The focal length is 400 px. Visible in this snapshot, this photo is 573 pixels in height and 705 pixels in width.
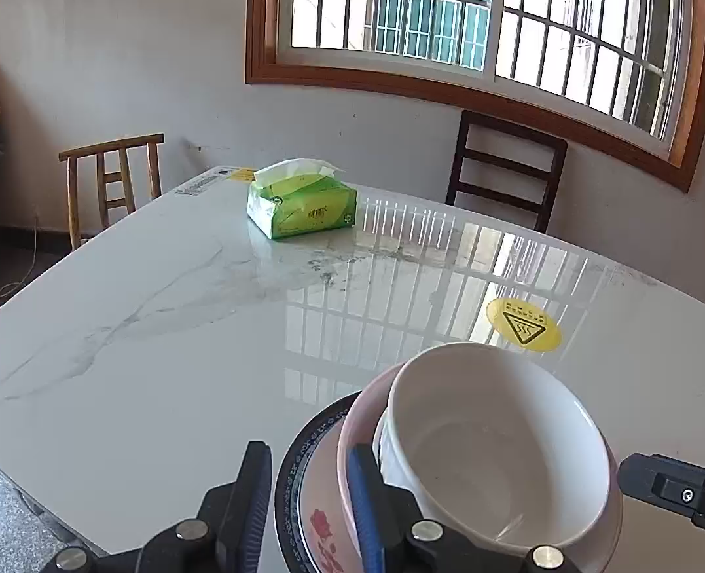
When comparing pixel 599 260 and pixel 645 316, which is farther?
pixel 599 260

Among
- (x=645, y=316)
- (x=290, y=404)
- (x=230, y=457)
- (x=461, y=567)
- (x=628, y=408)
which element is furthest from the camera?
(x=645, y=316)

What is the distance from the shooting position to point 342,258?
513 millimetres

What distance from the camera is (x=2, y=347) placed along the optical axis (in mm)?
308

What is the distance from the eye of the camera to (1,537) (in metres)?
0.594

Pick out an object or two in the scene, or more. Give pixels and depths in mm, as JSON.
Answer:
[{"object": "dark-rimmed floral plate", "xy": [315, 520], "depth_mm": 196}]

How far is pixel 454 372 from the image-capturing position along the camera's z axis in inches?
7.66

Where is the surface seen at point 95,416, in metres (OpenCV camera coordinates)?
(-0.208, 0.101, 0.264)

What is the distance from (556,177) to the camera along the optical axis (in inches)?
43.99

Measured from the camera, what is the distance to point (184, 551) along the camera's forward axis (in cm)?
5.9

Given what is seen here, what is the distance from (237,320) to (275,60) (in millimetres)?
1171

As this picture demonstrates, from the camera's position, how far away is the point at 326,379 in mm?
335

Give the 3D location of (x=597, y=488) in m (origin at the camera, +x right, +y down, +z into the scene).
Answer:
(0.116, 0.086, 0.142)

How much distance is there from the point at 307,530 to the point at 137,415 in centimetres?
17.6

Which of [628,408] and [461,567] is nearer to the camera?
[461,567]

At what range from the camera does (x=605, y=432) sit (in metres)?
0.314

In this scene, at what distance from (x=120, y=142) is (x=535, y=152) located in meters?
1.390

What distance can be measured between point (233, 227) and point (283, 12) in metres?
1.081
